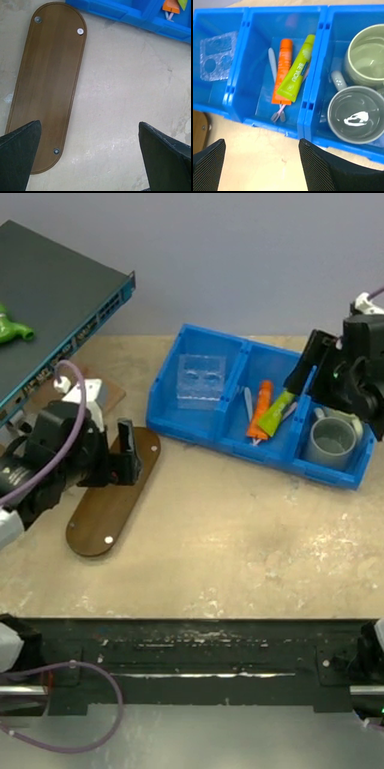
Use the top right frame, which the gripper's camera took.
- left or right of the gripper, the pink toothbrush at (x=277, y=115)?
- right
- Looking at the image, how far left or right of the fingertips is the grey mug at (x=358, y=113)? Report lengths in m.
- 0.188 m right
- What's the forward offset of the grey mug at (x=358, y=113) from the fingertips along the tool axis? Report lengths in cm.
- 14.2 cm
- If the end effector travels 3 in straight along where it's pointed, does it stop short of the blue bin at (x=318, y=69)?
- yes
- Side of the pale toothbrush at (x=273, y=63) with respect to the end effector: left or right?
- right
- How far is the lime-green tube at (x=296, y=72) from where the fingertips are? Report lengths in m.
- 0.251 m
